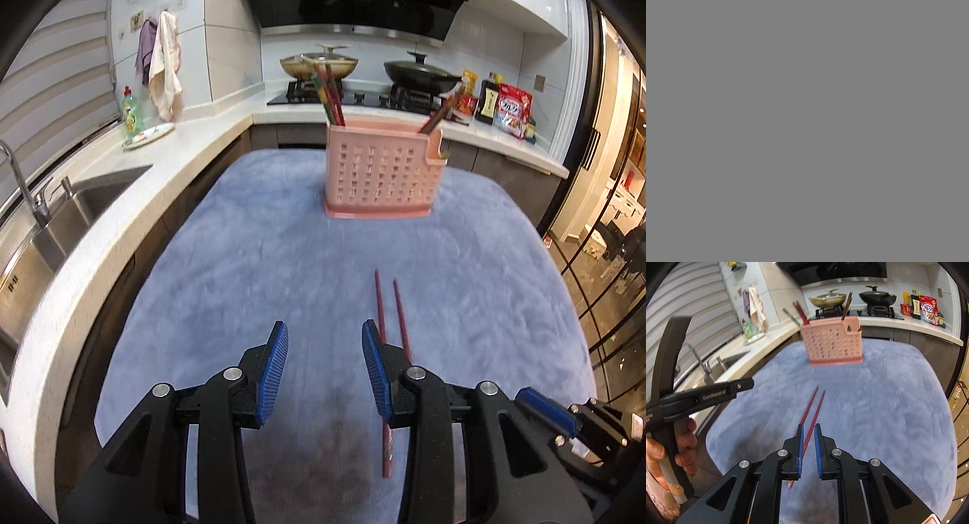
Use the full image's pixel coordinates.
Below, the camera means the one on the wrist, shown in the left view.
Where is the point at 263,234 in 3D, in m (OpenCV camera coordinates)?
(-0.088, -0.040, 0.352)

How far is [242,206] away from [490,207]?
498mm

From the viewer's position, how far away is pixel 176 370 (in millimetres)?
209

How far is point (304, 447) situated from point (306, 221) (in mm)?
302

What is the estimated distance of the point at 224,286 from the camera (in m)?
0.287

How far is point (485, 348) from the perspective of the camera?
9.28 inches

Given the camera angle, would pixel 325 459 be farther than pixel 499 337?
No

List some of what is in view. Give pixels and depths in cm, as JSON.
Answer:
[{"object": "blue tabletop", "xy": [242, 261], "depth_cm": 31.6}, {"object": "pink holder", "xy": [380, 177], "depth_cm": 33.7}]

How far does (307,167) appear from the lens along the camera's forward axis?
0.500 metres

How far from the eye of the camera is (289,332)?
25.1 cm

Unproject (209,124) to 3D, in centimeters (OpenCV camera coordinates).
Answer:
(-34.8, -41.7, 61.4)

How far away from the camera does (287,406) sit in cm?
19.8

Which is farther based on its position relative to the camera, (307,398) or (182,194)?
(182,194)

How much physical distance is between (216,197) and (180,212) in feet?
0.299

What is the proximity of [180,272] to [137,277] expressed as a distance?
0.100 metres

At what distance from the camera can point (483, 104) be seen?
78.1 centimetres

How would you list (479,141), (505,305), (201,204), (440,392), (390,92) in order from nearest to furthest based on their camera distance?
1. (440,392)
2. (505,305)
3. (201,204)
4. (479,141)
5. (390,92)

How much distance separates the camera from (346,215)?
1.255ft
